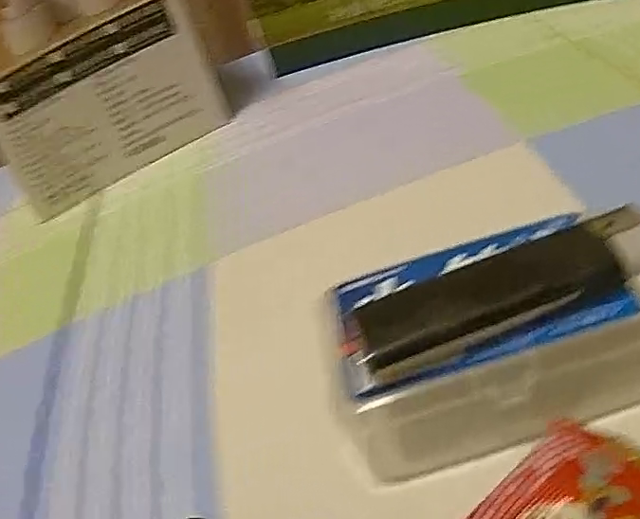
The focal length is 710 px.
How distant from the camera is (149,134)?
0.402 meters

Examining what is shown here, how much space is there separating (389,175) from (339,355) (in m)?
0.150

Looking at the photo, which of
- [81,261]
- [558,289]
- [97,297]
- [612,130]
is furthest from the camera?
[81,261]

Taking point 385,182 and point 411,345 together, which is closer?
point 411,345

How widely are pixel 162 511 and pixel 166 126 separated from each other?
26.2 cm

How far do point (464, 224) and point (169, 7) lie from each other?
0.732ft

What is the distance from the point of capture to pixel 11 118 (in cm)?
36.6

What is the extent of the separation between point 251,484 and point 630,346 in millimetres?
110

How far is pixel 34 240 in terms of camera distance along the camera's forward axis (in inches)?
15.14

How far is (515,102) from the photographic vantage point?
1.082ft

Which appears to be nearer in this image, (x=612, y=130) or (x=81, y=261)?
(x=612, y=130)

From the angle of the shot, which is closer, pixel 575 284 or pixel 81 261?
pixel 575 284

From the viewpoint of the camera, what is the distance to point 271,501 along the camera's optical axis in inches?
7.29

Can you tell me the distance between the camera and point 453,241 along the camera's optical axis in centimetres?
25.3

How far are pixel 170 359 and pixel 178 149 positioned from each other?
192 mm

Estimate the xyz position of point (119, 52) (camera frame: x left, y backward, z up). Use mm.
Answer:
(114, -376, 117)

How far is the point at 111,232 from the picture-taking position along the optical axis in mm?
355

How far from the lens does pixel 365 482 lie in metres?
0.180

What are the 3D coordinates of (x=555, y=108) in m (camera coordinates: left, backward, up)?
(-0.107, -0.313, 0.073)

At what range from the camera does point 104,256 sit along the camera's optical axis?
336 millimetres

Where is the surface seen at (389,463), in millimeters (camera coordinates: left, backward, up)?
(-17, -172, -51)

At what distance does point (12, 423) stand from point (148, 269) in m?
0.091

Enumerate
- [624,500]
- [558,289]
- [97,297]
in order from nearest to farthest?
[624,500]
[558,289]
[97,297]
